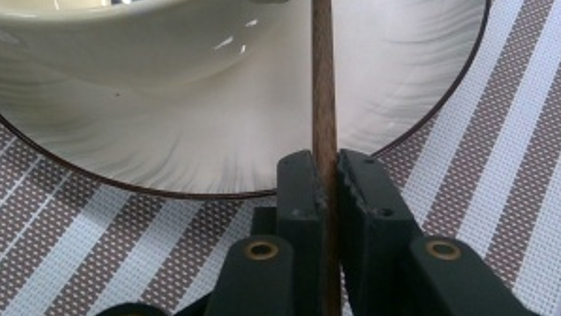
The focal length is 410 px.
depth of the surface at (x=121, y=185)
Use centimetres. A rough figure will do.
It's 11 cm away.
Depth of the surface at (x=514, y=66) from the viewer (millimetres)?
It's 161 mm away.
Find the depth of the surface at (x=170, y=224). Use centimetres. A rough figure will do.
It's 14 cm away.
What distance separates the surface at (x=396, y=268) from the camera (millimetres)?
The camera is 75 mm from the surface at (x=396, y=268).
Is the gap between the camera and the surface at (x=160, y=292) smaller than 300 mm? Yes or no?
yes
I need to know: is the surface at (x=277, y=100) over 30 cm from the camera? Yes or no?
no
